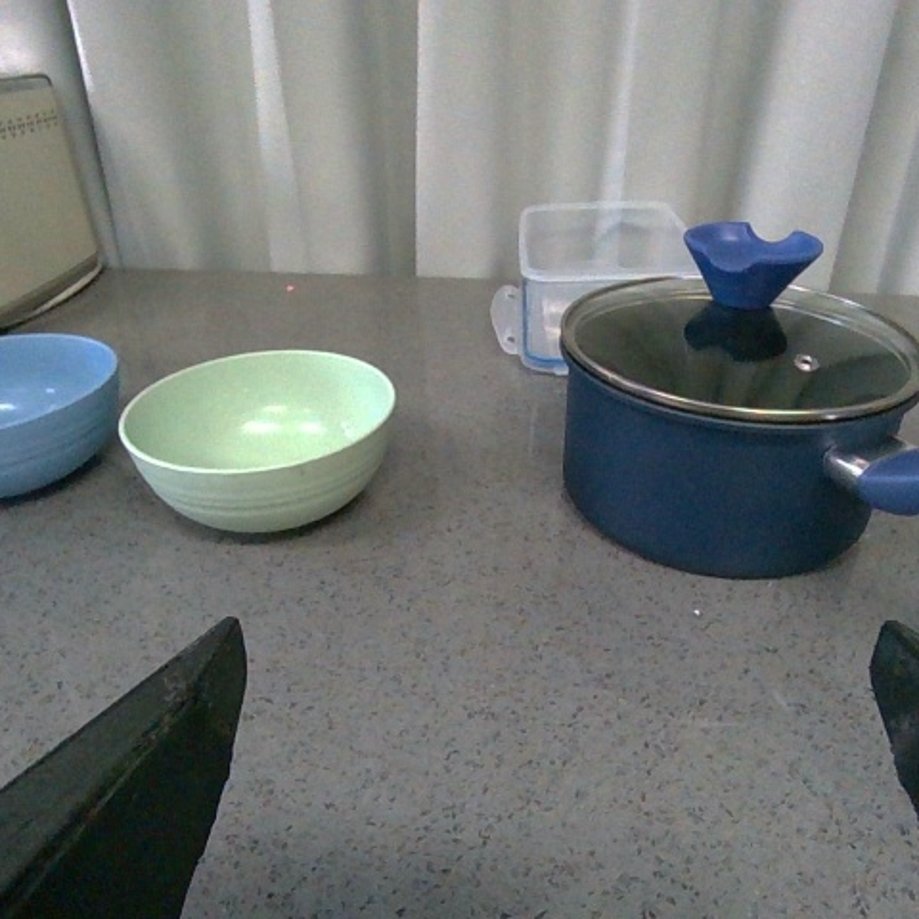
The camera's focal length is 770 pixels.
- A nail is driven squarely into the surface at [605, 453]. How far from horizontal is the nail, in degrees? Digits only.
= 4
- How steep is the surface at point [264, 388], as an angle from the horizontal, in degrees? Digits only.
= 71
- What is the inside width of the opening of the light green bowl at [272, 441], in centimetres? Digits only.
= 12.3
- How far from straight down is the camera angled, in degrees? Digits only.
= 60
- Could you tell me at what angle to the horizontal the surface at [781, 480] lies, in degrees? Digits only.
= 86
